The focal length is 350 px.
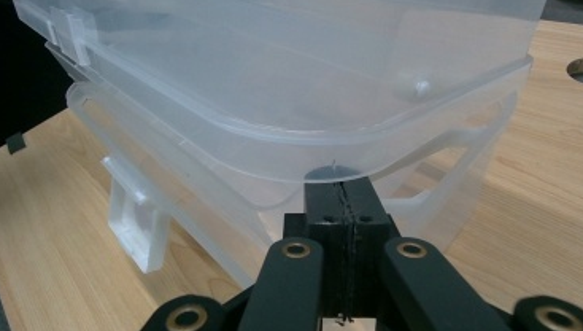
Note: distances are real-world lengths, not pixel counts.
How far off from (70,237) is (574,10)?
1898 mm

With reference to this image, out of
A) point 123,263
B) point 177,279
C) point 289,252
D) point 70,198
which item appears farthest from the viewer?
point 70,198

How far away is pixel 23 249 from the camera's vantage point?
33.7 centimetres

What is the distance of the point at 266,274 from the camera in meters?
0.067

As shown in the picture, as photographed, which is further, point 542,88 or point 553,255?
point 542,88

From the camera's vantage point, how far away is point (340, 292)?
85 millimetres

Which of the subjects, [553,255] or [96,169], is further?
[96,169]

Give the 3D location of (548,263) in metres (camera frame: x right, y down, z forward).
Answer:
(0.167, 0.064, 0.215)

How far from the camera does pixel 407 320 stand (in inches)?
2.41

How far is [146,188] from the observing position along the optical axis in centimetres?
20.5

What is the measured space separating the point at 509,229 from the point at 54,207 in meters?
0.425

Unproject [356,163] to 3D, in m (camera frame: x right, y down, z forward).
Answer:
(0.022, -0.001, 0.114)

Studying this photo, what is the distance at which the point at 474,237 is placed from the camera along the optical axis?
239mm

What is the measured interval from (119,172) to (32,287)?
169 mm

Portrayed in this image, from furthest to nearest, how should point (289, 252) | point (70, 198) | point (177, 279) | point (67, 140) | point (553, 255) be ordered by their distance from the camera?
point (67, 140)
point (70, 198)
point (177, 279)
point (553, 255)
point (289, 252)

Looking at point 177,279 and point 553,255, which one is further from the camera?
point 177,279

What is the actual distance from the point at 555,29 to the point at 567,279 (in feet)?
1.048

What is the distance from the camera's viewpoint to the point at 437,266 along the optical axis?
0.068 metres

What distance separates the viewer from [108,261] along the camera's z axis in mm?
300

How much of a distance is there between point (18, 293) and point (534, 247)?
0.407m

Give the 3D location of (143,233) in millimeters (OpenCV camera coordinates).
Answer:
(-94, 43, 222)

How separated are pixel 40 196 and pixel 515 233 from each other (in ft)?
1.521

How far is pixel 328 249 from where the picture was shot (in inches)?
3.31
